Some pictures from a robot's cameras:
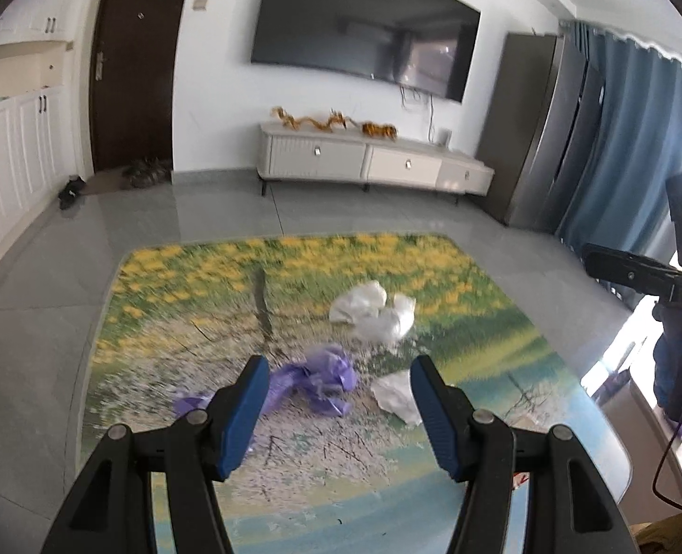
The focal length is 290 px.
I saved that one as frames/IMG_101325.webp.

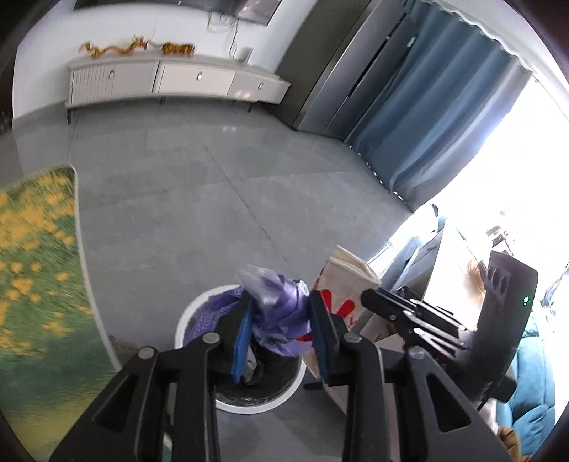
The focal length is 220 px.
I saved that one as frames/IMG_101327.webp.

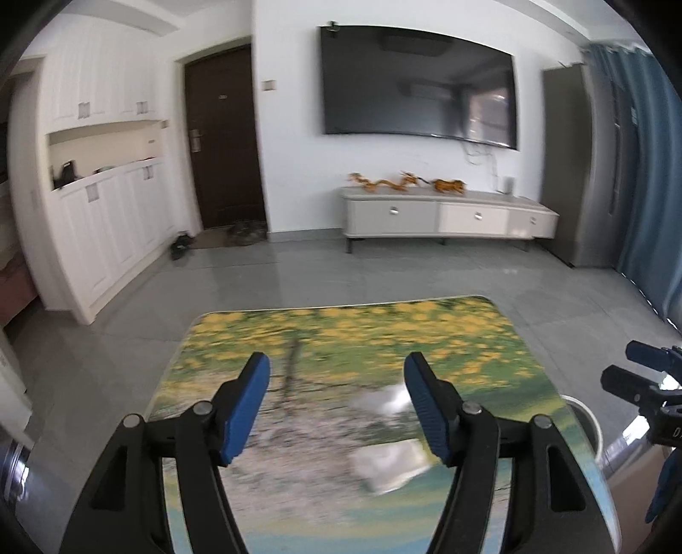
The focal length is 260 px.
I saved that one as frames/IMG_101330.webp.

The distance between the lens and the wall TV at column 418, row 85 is 137.0 cm.
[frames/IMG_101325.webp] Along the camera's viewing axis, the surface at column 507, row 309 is 40.2 cm out.
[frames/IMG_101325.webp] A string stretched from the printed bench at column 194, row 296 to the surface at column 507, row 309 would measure 45.2 cm.
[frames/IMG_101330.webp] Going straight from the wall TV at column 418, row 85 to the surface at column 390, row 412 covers 197.0 cm.
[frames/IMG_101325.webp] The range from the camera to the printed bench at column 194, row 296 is 32.0 cm.
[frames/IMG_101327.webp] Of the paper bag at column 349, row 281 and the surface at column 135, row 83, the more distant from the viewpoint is the surface at column 135, row 83.
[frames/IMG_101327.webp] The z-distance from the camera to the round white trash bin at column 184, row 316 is 33.4 cm.
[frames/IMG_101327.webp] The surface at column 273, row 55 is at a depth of 153.5 cm.
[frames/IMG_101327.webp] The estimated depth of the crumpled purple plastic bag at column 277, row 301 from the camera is 10.5 cm.
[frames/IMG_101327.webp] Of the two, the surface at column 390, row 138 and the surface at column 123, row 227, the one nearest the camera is the surface at column 123, row 227.
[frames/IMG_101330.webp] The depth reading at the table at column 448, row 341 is 38.5 cm.
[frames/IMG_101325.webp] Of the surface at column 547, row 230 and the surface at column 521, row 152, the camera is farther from the surface at column 547, row 230.
